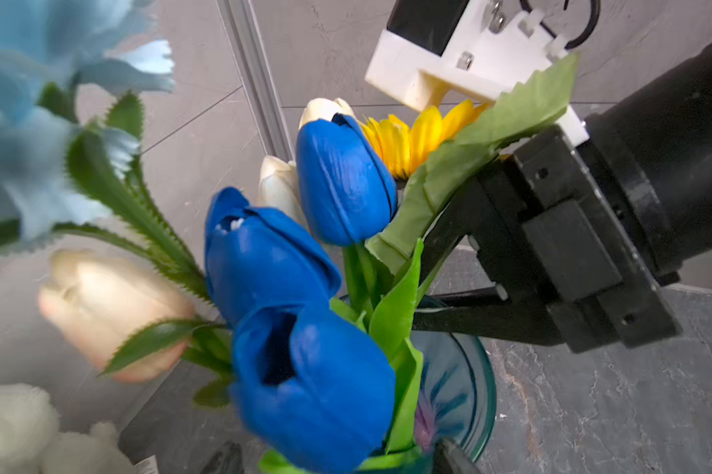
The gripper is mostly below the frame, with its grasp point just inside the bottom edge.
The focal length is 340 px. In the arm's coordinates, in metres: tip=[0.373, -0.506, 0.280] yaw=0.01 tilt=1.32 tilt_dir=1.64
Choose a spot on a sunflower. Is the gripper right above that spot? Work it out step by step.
Sunflower: pixel (418, 136)
Where the gripper would land: below the picture
Offset right in the picture ≈ 0.042 m
Offset up in the picture ≈ 0.101 m
Picture right, in the arm's axes = (cos(yaw), sin(yaw)) = (cos(0.01), sin(0.01)) = (1.000, 0.010)
Picture up, in the arm's axes = (-sin(yaw), cos(yaw)) = (-0.010, 1.000)
Move = offset right × picture right + offset up × picture up = 0.042 × (1.000, 0.010) + 0.101 × (-0.010, 1.000) = (0.041, 0.101) m
Goal = tip + move = (0.373, -0.506) + (0.041, 0.101) = (0.414, -0.405) m
Length of the move = √(0.041² + 0.101²) = 0.109 m
Lined up (within 0.02 m)? 0.109 ≥ 0.02, so no
